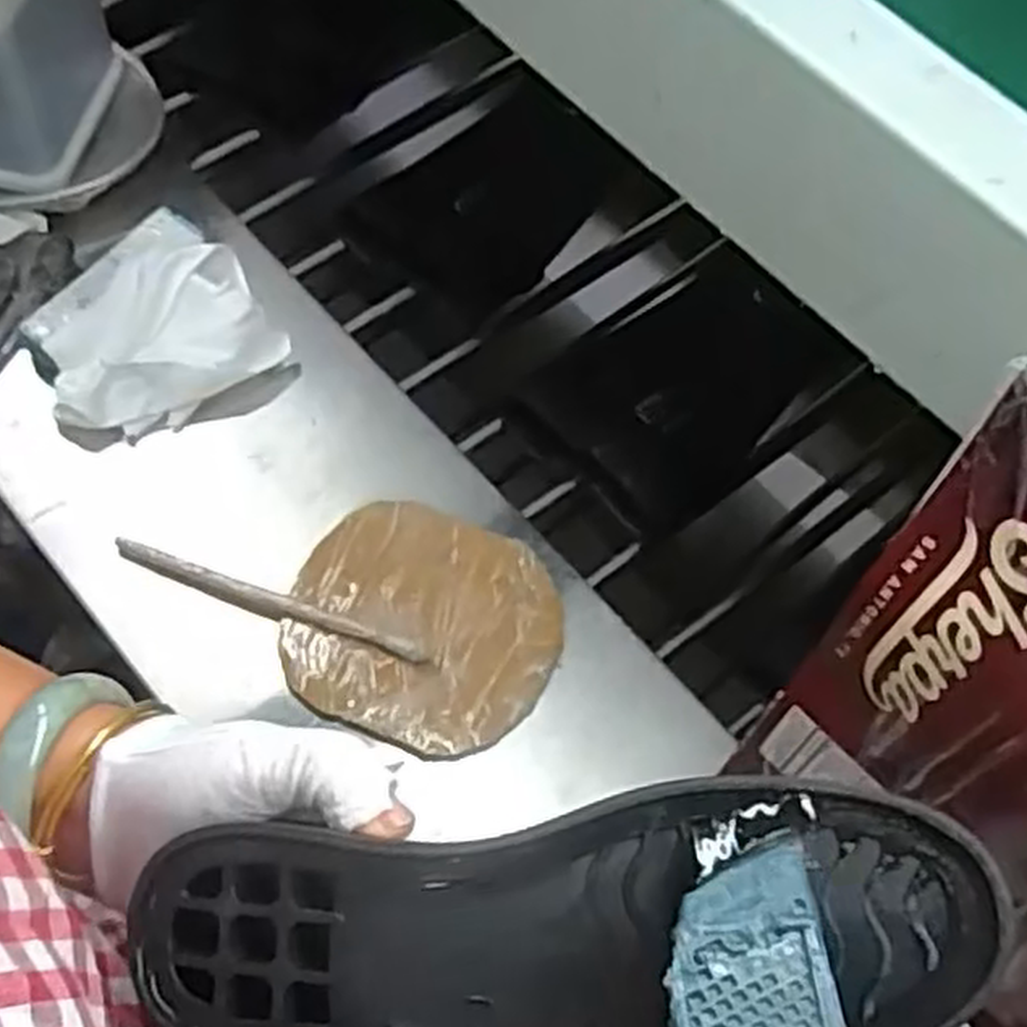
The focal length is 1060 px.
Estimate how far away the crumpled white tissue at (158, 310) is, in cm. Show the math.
Opposite edges: (54, 414), (250, 283)
Actual span ≈ 15.0 cm
Apparent span = √((250 - 54)² + (414 - 283)²) = 236 px
Depth = focal length · actual span / apparent span = 1060 · 15.0 / 236 = 67.4 cm
